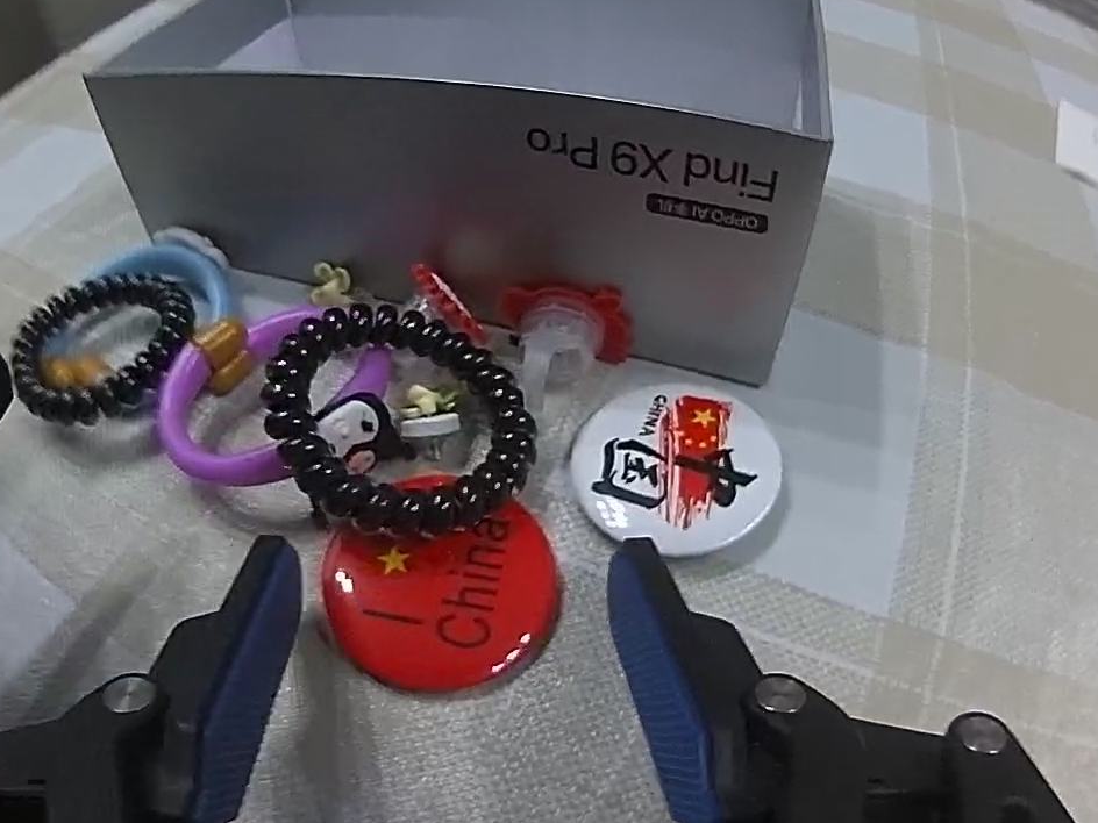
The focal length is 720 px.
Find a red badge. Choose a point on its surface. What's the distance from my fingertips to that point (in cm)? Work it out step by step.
Where the fingertips would meet: at (464, 565), depth ≈ 12.9 cm
Red badge: at (453, 613), depth ≈ 12.0 cm
Ahead = object depth − fingertip depth = 12.0 − 12.9 = -0.9 cm
Right of the fingertips ≈ -0.2 cm
Down from the fingertips ≈ 0.6 cm
Straight-line distance = √(ahead² + right² + down²) = √((-0.9)² + (-0.2)² + 0.6²) = 1.1 cm
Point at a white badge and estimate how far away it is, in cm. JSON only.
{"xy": [679, 465], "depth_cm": 13.5}
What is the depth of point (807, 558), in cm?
12.4
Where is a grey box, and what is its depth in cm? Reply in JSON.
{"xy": [498, 119], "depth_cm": 13.1}
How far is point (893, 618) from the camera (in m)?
0.113
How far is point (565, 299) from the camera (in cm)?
15.4
